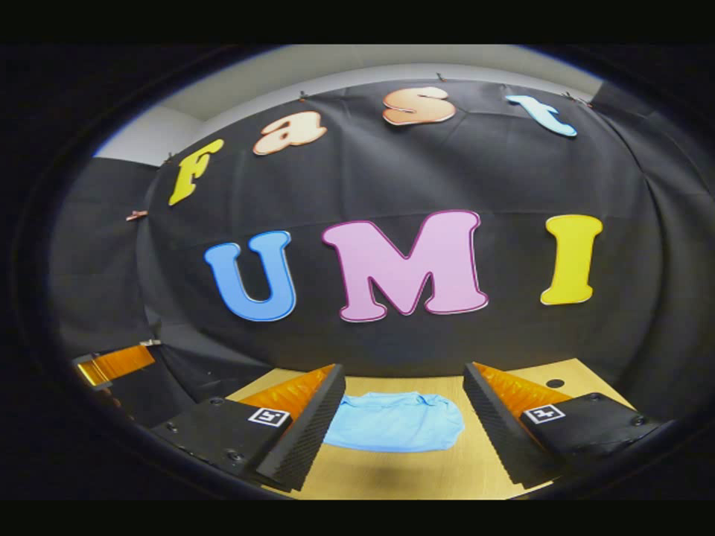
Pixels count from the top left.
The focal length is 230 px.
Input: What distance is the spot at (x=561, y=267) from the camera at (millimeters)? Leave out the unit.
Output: 391
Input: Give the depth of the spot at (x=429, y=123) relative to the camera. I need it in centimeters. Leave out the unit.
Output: 40.5
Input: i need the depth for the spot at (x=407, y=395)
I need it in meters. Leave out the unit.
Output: 0.560
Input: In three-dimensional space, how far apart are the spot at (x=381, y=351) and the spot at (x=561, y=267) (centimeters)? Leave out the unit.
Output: 57.1
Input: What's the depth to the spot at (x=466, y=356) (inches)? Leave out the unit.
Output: 21.2
